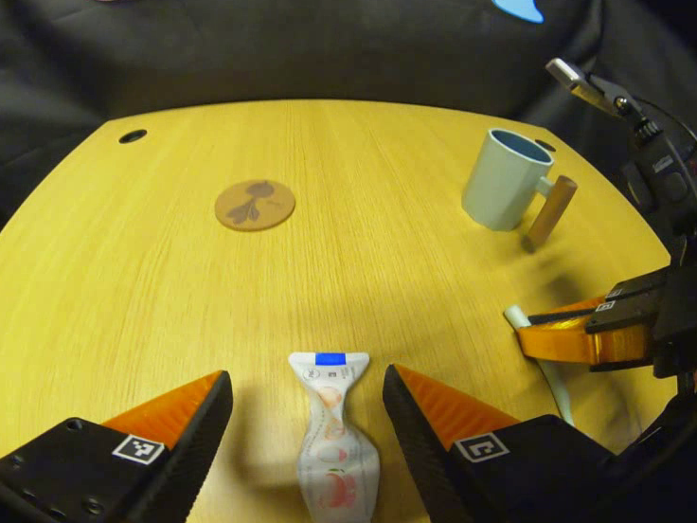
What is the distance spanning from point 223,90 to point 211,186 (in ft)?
1.12

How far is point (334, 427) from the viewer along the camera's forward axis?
13.7 cm

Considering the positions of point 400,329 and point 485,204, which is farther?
point 485,204

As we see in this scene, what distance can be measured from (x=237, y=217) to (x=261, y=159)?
0.400 feet

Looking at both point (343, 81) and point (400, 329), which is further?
point (343, 81)

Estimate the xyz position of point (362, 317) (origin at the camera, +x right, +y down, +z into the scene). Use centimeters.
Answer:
(1.0, 4.4, 20.5)

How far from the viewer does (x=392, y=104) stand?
529mm

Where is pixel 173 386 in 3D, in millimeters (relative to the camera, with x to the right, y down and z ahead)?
(-104, 89, 149)

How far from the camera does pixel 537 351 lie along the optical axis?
6.91 inches

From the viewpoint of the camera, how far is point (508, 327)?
211mm

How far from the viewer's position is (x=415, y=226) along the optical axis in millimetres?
276

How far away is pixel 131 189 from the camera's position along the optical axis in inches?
10.81

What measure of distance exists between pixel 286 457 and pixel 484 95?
0.72 m

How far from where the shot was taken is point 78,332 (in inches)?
6.05

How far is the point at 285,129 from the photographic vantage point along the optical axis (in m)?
0.40

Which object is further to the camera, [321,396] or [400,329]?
[400,329]

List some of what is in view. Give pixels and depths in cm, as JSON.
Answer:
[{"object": "tabletop", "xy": [366, 188], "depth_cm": 31.0}, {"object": "toothpaste", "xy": [335, 451], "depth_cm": 12.8}, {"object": "coaster", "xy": [255, 206], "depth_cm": 26.9}]

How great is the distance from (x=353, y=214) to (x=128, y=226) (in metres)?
0.22
